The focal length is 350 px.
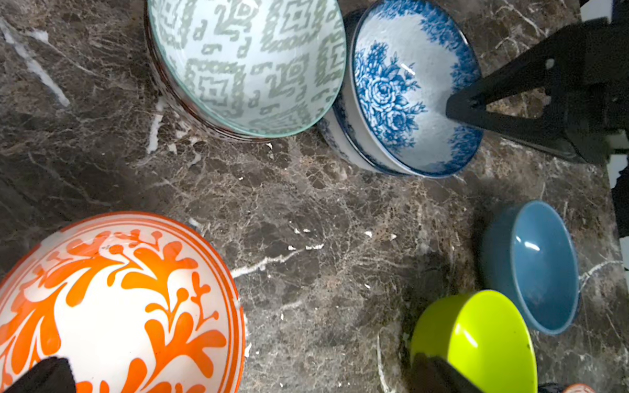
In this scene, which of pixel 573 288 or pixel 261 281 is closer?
pixel 261 281

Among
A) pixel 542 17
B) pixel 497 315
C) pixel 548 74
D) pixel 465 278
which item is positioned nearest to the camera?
pixel 548 74

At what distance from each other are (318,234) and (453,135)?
0.117m

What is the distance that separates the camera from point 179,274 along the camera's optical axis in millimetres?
186

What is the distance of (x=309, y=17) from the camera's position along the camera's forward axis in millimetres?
220

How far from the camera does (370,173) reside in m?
0.327

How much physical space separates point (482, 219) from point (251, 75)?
0.303m

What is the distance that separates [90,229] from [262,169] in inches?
5.40

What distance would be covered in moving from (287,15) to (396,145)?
122 millimetres

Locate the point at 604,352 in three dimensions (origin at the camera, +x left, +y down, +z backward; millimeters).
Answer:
(-349, 180, -540)

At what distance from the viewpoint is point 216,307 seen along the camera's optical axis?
18.2 cm

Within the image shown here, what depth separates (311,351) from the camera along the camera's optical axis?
10.58 inches

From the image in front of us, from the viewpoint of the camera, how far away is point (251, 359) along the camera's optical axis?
23.9 centimetres

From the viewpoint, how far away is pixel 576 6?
0.659 meters

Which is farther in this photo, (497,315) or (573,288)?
(573,288)

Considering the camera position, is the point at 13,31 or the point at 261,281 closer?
the point at 13,31

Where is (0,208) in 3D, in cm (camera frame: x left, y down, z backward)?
(16.5, 0.7, -15.7)

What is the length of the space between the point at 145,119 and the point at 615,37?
24.6 centimetres

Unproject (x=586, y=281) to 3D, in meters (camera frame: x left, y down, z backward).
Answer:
(-0.335, 0.098, -0.540)

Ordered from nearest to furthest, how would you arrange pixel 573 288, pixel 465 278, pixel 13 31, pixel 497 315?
1. pixel 13 31
2. pixel 497 315
3. pixel 465 278
4. pixel 573 288

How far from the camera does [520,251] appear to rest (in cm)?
43.5

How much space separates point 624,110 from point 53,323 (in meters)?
0.284

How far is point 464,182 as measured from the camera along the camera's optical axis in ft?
1.343
